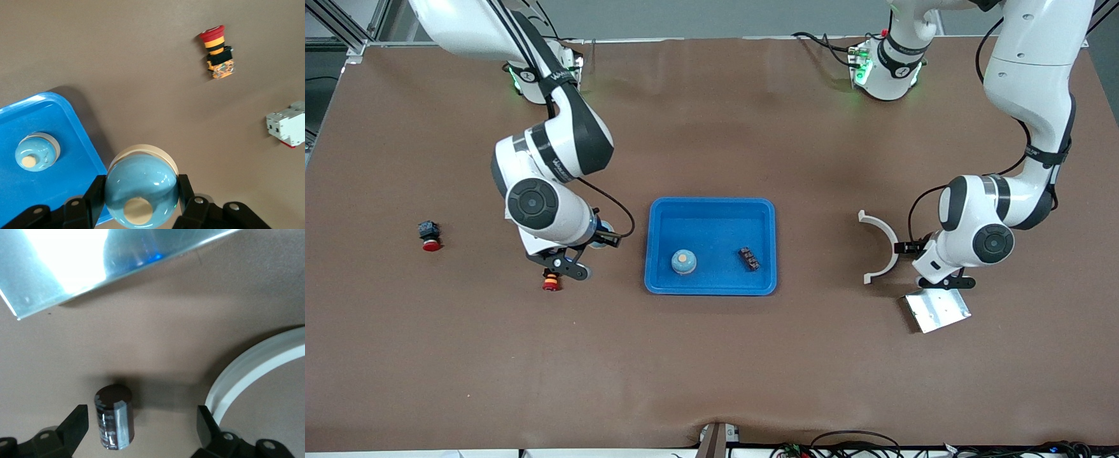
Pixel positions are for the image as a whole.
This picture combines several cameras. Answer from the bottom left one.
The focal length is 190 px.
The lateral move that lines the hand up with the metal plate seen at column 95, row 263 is 1.7 centimeters to the left.
